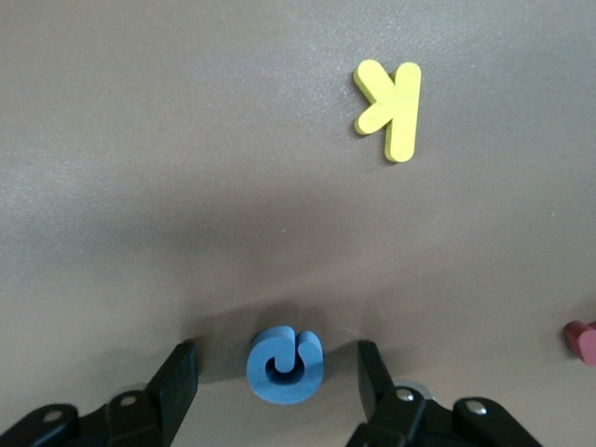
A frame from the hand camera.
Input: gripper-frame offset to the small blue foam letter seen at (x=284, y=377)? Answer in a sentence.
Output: You'd move 0.4 cm right, 0.1 cm down and 1.6 cm back.
